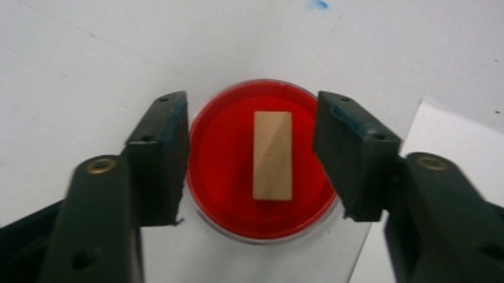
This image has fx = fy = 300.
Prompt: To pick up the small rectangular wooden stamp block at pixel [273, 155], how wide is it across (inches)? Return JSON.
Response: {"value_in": 0.6}

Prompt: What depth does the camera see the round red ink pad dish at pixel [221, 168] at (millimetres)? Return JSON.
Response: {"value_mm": 141}

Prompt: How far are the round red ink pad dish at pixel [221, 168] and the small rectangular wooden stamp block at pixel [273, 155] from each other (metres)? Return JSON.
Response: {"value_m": 0.034}

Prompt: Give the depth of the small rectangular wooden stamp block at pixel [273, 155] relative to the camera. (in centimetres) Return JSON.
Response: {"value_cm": 11.6}

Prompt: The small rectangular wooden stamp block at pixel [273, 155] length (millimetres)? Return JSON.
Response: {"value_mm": 35}

